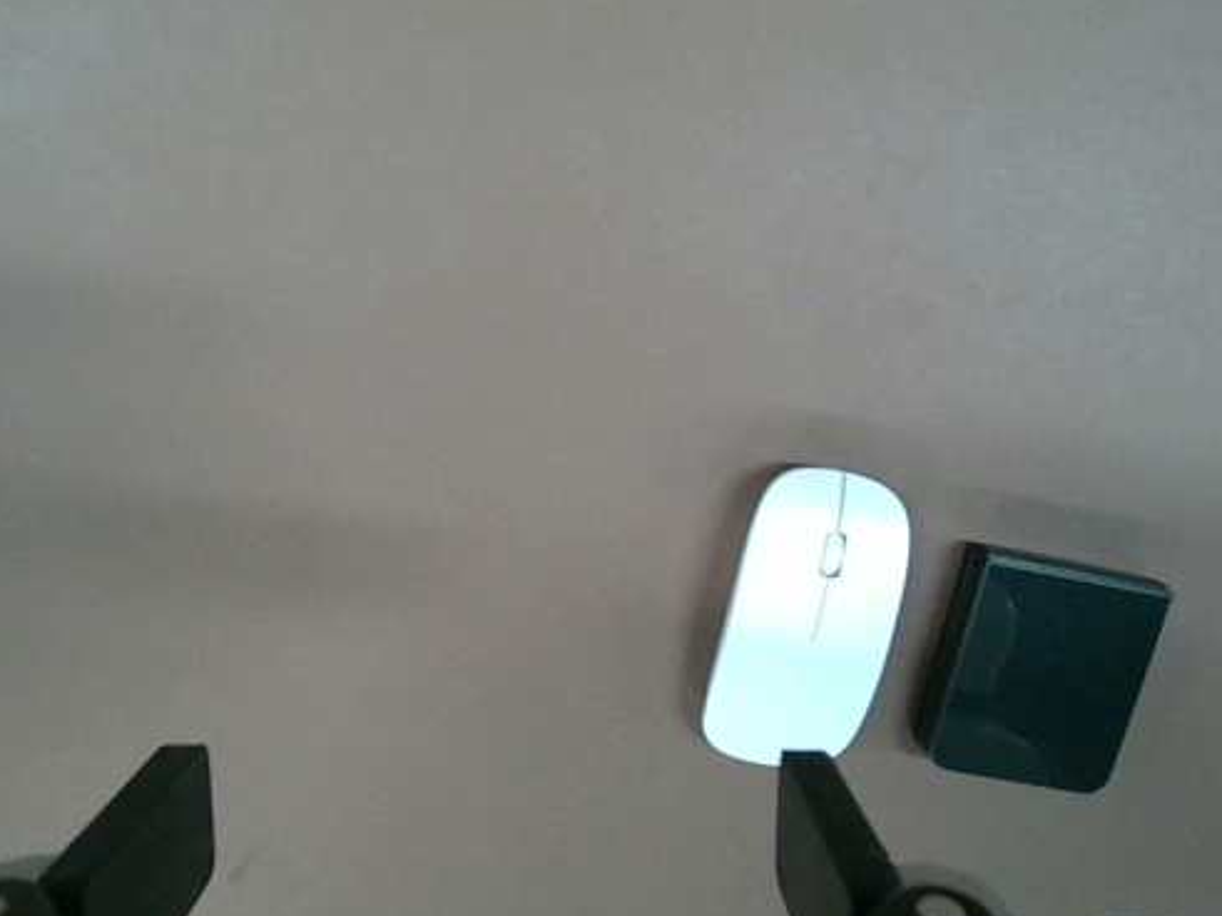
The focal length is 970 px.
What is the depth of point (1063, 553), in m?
0.350
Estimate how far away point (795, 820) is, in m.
0.141
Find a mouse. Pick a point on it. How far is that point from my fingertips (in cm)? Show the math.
Where the fingertips would meet: pixel (494, 803), depth ~ 16.4 cm
Mouse: pixel (815, 596), depth ~ 32.5 cm
Ahead = object depth - fingertip depth = 32.5 - 16.4 = 16.1 cm
Right of the fingertips ~ 9.8 cm
Down from the fingertips ~ -0.9 cm
Total distance = sqrt(ahead**2 + right**2 + down**2) = sqrt(16.1**2 + 9.8**2 + (-0.9)**2) = 18.9 cm
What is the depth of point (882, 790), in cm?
36.6
